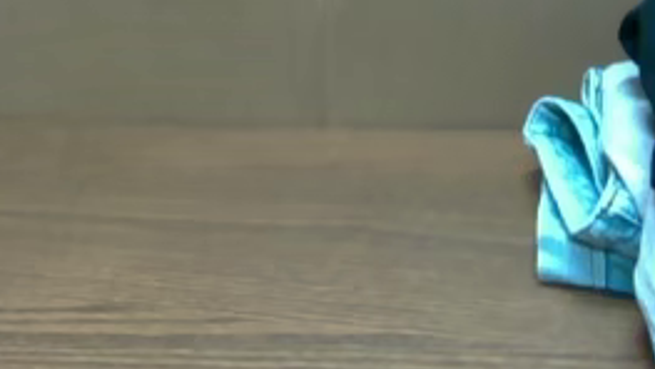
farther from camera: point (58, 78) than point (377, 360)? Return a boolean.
True
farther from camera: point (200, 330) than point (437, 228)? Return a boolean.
False
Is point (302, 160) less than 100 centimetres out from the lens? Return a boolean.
True
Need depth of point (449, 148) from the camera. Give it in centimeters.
60.7 centimetres.
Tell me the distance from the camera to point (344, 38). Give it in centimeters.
61.0 centimetres.
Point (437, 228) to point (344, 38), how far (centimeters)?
18.1 centimetres.
